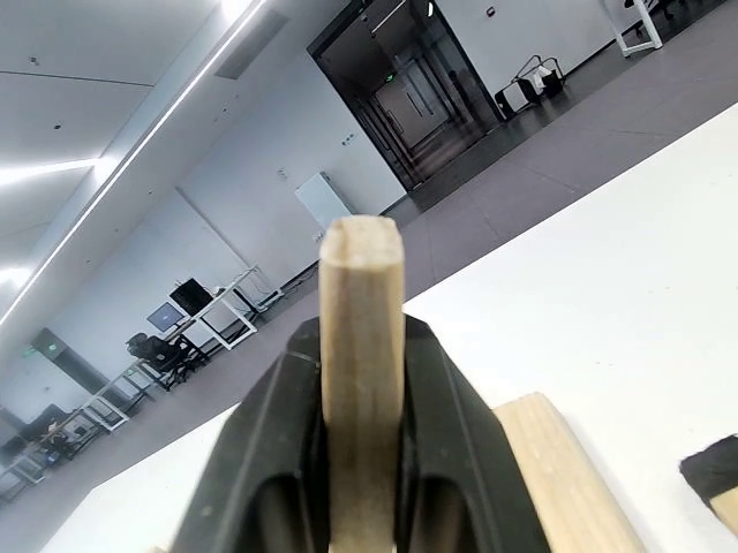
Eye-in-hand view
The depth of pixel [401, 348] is 0.061 m.
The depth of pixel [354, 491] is 0.064 m.
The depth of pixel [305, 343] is 0.073 m.
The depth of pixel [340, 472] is 0.063 m.
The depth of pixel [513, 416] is 0.172 m.
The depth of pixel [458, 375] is 0.068 m.
